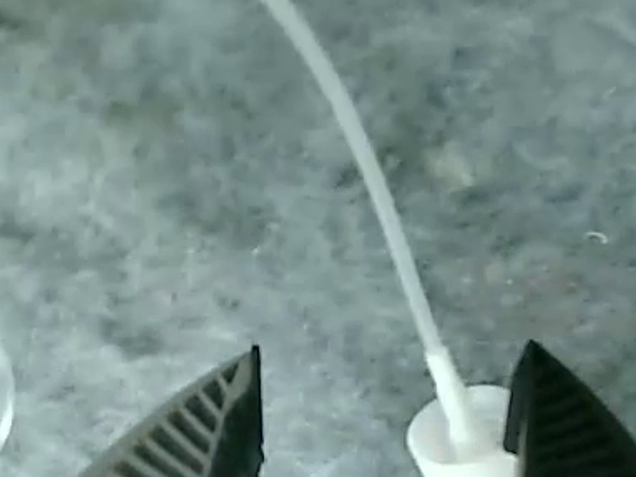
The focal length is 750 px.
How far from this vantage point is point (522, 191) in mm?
138

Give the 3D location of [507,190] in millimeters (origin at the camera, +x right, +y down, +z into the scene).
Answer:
(35, -9, 138)

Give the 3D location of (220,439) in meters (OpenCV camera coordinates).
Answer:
(-0.014, 0.029, 0.107)

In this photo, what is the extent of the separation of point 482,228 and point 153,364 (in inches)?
2.80

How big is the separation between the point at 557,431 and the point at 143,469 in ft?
0.19

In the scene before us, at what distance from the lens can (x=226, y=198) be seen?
14.1cm

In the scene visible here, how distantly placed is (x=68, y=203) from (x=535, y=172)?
0.285 feet

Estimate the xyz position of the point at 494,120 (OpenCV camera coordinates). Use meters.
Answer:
(0.031, -0.021, 0.134)

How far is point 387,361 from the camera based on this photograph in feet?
0.49

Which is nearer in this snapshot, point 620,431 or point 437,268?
point 620,431

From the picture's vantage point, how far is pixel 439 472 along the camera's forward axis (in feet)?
0.47

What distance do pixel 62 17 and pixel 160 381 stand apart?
0.07 meters

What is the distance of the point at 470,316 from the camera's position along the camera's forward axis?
145mm

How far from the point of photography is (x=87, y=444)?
6.26 inches

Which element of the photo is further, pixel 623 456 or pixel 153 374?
pixel 153 374

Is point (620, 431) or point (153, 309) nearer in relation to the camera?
point (620, 431)

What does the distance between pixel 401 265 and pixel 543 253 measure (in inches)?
1.06

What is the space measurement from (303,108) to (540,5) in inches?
1.73

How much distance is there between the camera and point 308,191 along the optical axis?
0.14 meters

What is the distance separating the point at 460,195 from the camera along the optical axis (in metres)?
0.14

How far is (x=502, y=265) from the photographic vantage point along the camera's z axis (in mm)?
142
